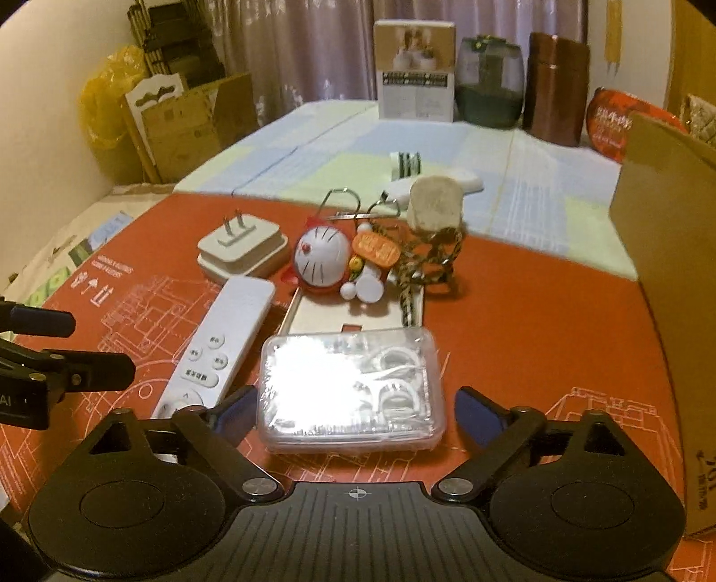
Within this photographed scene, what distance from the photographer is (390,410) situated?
12.5cm

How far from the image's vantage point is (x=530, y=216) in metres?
0.292

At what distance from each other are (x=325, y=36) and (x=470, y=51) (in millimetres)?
1183

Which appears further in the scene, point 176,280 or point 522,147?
point 522,147

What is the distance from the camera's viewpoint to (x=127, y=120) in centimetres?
98.0

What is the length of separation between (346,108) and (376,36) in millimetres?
198

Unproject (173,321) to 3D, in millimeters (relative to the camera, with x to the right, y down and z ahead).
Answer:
(-141, 8, 233)

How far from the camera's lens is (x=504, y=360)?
18.9 cm

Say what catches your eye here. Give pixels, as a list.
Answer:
- clear floss-pick box (351, 387)

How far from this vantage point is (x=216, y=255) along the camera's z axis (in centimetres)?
23.7

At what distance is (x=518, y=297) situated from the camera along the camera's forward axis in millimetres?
223

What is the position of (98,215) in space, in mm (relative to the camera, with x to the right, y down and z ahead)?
(-1093, -407, 1072)

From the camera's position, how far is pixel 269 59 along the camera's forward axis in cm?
132.0

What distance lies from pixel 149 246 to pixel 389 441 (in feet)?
1.096

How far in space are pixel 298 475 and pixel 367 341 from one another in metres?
0.076

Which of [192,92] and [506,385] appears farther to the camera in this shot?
[192,92]

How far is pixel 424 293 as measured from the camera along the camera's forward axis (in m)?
0.232

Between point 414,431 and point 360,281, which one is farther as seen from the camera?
point 360,281
